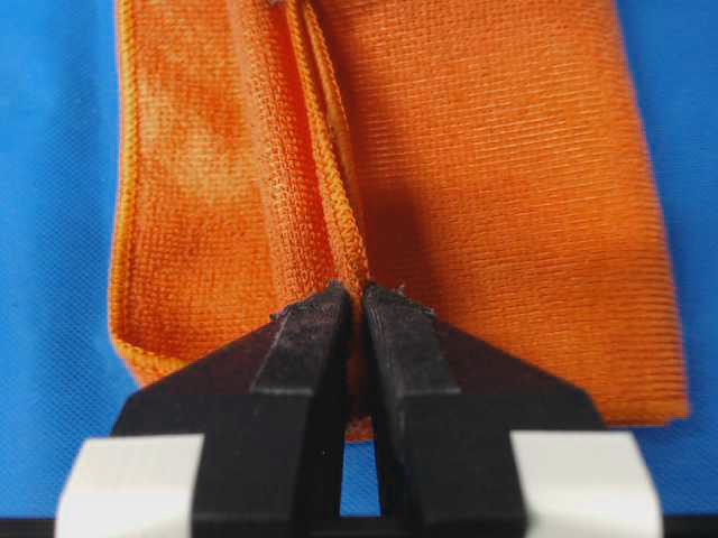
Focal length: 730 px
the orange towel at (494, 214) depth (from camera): 0.19 m
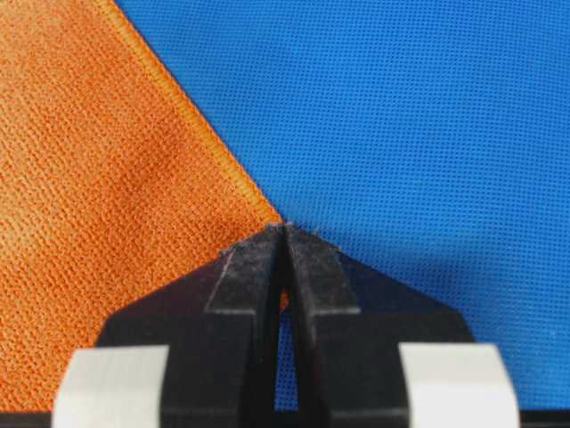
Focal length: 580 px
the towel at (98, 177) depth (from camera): 0.17 m
